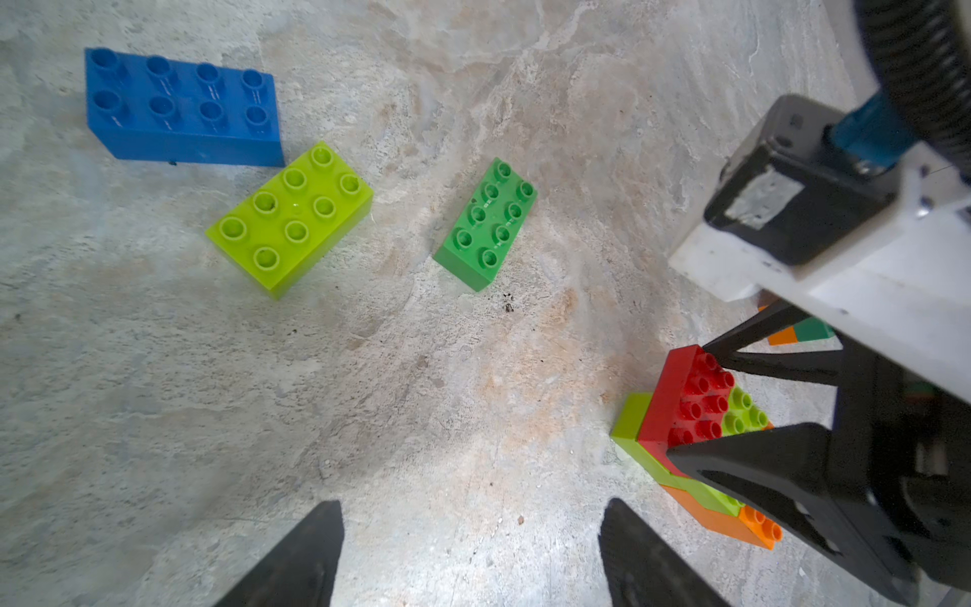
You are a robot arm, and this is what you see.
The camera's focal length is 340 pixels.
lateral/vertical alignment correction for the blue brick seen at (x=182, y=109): 0.114 m left, 0.097 m up
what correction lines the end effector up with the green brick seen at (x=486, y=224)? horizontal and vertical 0.008 m right, 0.048 m up
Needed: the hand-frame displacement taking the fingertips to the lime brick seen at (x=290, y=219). 0.076 m left, 0.058 m up, 0.081 m forward
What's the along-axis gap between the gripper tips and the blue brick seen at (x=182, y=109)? 0.092 m
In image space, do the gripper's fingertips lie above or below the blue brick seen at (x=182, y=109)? below
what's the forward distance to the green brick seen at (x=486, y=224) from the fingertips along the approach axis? 0.116 m
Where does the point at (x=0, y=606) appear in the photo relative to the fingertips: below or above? below
